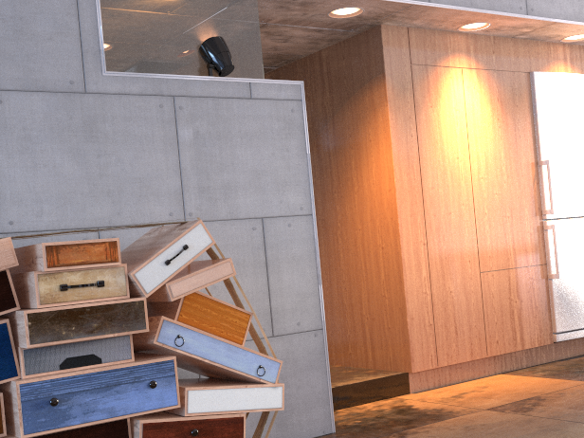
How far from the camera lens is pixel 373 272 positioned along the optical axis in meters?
6.40

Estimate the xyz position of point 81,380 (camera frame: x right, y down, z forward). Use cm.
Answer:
(-87, 67, 345)

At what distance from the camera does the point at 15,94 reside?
4.16m

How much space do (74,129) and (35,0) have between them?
659 mm

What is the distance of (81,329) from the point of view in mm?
3428

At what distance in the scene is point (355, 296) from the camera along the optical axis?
6582 mm

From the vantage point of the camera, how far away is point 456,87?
6581 millimetres

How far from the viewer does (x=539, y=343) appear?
6.89 m

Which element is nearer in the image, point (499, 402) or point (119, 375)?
point (119, 375)

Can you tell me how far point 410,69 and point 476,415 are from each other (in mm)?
2618

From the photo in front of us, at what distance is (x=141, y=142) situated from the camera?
4513 millimetres

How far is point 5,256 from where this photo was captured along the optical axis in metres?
3.35

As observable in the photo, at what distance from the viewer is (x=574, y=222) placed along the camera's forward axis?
7.17m

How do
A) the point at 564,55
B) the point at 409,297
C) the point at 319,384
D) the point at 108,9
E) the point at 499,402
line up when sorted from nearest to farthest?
the point at 108,9, the point at 319,384, the point at 499,402, the point at 409,297, the point at 564,55

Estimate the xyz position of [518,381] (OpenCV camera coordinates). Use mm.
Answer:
(1693, 1217, 6226)

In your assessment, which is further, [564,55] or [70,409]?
[564,55]

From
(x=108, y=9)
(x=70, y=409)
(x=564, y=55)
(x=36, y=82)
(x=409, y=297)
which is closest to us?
(x=70, y=409)

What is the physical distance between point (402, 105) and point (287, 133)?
4.91 feet

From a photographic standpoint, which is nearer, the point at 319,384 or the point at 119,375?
the point at 119,375

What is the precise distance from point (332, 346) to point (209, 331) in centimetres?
313

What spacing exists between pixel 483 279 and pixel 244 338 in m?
3.14

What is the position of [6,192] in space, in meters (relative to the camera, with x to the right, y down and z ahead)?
(-1.39, -0.13, 4.09)

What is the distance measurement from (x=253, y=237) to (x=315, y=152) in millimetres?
2219
